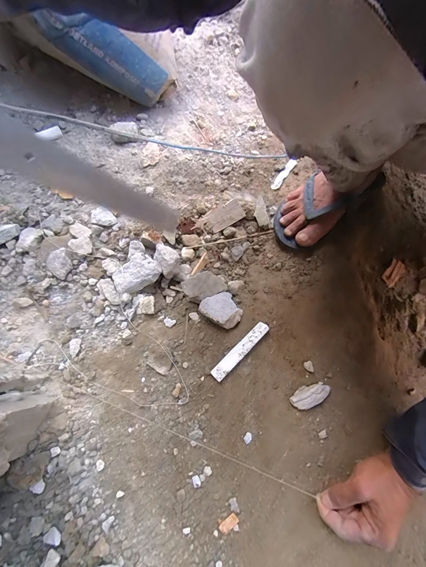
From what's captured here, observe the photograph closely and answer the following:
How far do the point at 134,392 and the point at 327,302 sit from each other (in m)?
0.341

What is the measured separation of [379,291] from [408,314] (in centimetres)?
6.1

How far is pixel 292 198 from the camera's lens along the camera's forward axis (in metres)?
0.518

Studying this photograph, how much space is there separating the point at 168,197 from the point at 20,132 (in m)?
0.355

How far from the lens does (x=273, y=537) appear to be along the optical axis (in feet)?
1.275

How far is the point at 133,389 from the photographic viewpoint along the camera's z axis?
44.2cm

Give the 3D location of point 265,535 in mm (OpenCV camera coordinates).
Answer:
(72, 348, 389)

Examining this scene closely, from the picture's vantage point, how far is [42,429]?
0.411m

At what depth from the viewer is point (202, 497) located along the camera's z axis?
1.318ft

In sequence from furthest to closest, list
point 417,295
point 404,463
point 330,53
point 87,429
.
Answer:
point 417,295 → point 87,429 → point 404,463 → point 330,53

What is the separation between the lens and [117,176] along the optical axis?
55.7cm

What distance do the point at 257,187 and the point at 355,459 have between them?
0.494 meters

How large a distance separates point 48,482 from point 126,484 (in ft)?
0.355

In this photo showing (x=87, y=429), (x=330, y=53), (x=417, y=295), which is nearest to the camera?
(x=330, y=53)

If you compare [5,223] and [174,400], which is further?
[5,223]

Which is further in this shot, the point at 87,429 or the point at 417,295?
the point at 417,295

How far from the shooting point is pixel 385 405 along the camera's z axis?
0.437m

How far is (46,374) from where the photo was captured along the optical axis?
1.487 feet

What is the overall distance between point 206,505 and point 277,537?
0.344ft

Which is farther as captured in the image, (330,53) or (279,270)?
(279,270)

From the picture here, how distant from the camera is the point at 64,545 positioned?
377 millimetres

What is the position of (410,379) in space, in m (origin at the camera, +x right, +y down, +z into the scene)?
(0.319, 0.155, 0.456)

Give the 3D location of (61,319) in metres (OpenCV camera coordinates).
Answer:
(-0.264, 0.062, 0.491)
